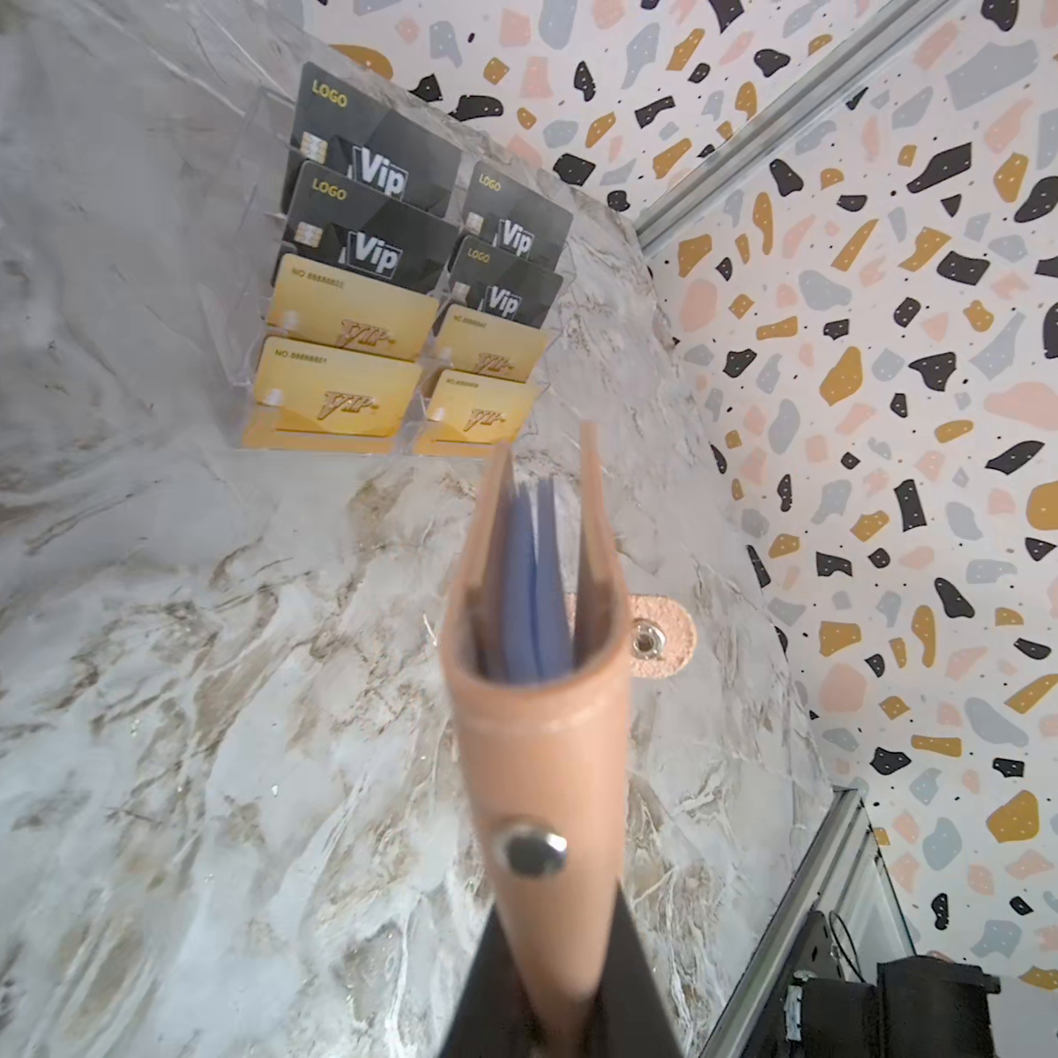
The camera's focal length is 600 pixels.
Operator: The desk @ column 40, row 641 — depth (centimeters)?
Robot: 21.4 centimeters.
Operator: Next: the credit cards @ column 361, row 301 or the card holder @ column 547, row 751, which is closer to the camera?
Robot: The card holder.
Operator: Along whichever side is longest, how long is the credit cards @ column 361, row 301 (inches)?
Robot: 3.2 inches.
